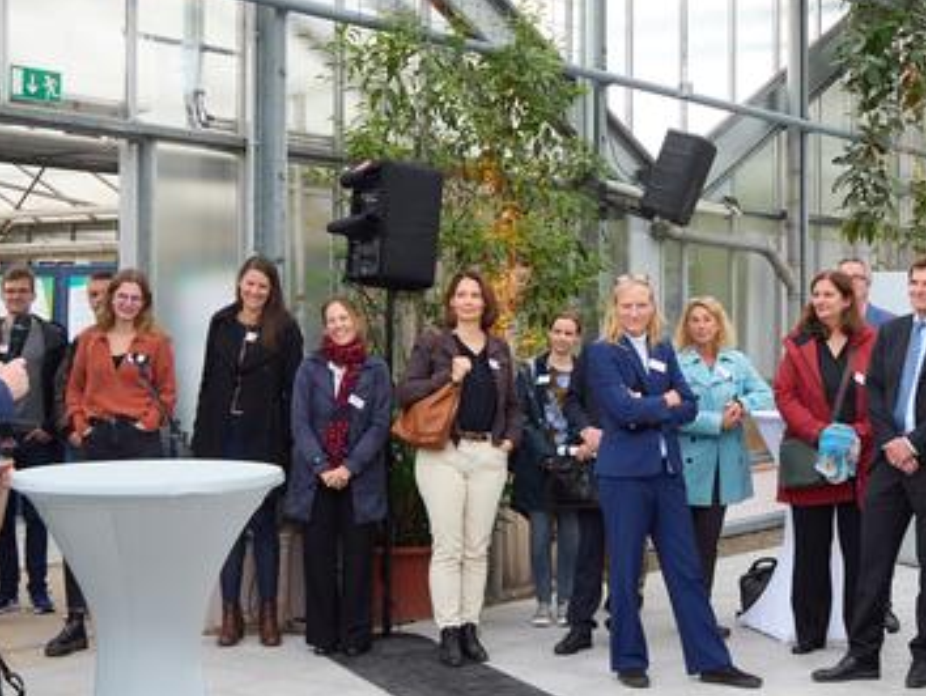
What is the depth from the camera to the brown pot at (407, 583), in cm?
781.6
